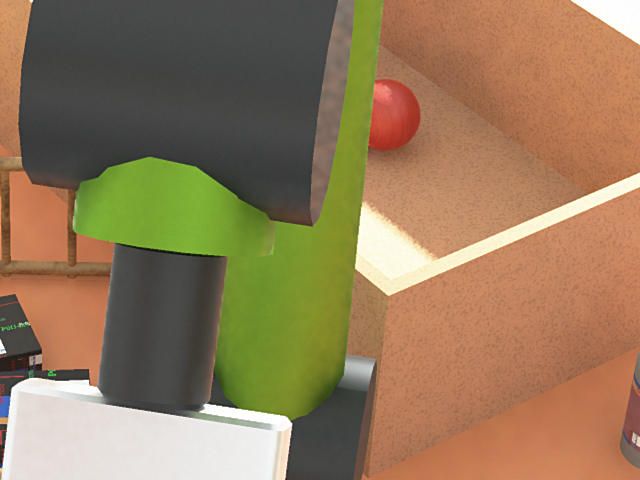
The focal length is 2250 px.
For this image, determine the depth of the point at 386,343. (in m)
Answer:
1.58 m
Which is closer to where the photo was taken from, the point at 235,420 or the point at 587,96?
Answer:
the point at 235,420
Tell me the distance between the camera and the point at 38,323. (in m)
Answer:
1.77 m
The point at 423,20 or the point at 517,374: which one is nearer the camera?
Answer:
the point at 517,374
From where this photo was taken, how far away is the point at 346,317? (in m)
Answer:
1.39 m
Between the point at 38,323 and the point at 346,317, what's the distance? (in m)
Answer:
0.44 m
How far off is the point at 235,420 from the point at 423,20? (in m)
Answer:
1.18 m
